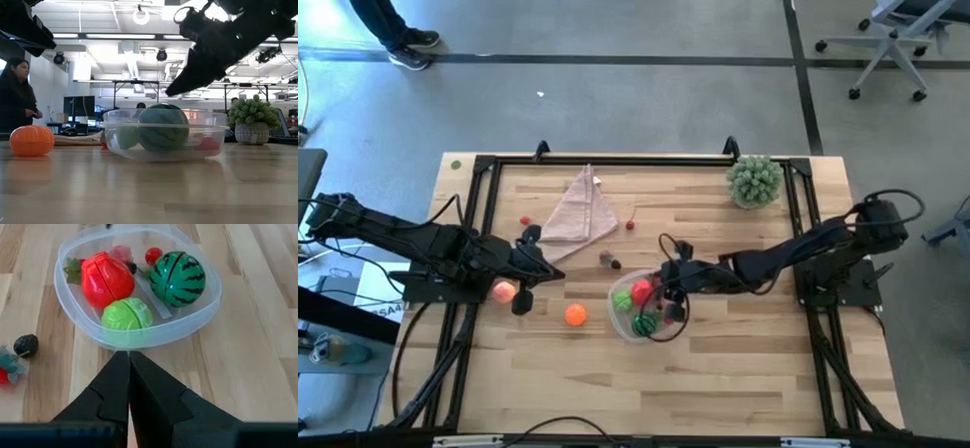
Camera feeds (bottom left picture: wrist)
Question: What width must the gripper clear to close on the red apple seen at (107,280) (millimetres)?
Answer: Approx. 55 mm.

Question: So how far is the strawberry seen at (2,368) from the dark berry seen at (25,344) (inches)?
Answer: Approx. 1.3 in.

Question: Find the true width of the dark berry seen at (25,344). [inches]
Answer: Approx. 1.0 in.

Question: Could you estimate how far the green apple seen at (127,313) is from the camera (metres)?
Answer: Approx. 0.284 m.

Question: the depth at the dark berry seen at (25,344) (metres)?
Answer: Approx. 0.290 m.

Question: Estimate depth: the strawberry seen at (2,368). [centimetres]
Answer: Approx. 27.2 cm.

